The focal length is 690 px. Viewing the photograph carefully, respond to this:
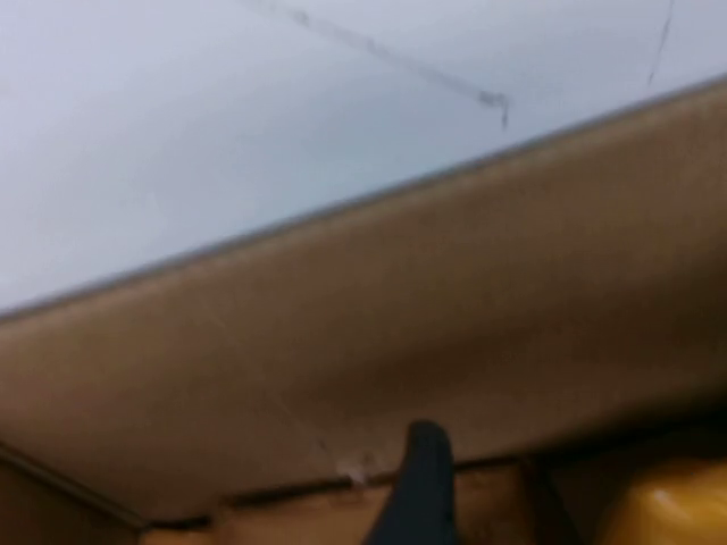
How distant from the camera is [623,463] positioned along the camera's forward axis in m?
0.297

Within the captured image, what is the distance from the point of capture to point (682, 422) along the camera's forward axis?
0.972ft

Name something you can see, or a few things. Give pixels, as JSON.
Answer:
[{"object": "orange-yellow snack", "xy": [671, 511]}]

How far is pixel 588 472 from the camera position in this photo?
0.297 metres

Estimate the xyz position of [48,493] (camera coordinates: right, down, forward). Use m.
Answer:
(-0.103, 0.068, 0.229)

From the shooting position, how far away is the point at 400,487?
0.092m

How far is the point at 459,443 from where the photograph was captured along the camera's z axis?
0.268m

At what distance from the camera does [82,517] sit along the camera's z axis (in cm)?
24.6

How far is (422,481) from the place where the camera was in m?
0.093

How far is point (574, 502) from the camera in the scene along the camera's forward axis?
0.292 metres
